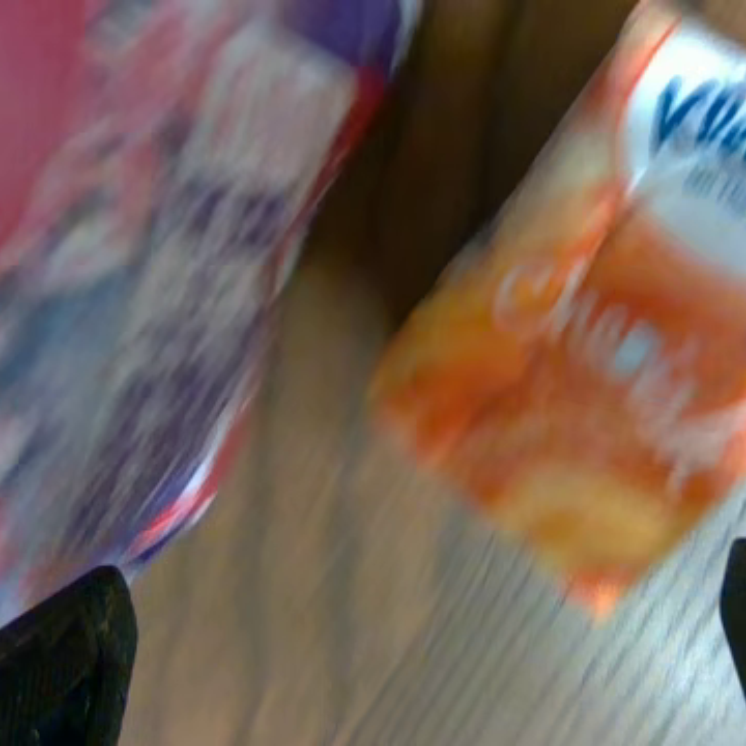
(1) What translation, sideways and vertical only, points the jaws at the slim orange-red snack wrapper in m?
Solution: right 0.041 m / up 0.051 m
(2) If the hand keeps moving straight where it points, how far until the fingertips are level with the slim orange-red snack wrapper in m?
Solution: 0.013 m
